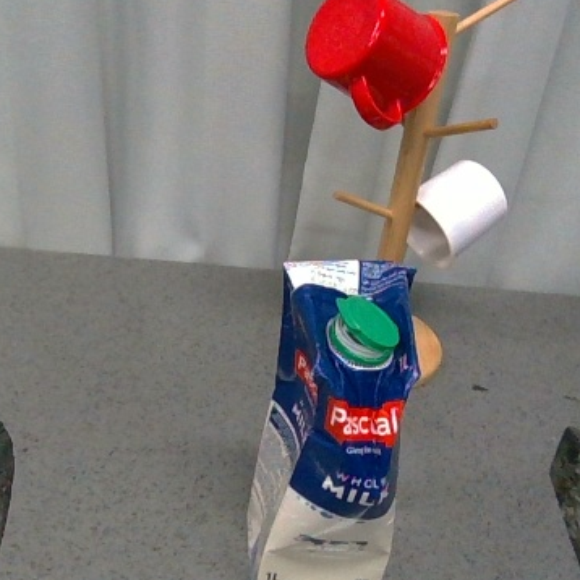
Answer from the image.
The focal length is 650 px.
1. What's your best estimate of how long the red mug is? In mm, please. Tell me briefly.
I'd say 91 millimetres.
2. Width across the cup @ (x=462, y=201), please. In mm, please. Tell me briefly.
Around 88 millimetres, I'd say.
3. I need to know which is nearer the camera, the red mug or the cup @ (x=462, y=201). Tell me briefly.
The red mug is closest.
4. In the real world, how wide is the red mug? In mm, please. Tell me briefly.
65 millimetres or so.
